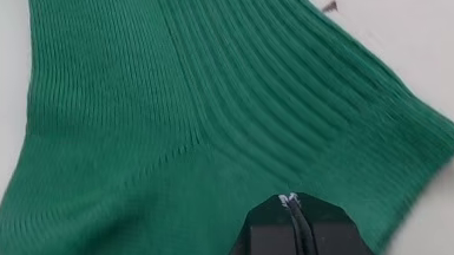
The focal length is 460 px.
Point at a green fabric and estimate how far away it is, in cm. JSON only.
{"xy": [196, 92], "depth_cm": 11.9}
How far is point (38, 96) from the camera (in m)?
0.115
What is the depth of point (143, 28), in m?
0.130
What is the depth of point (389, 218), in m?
0.098
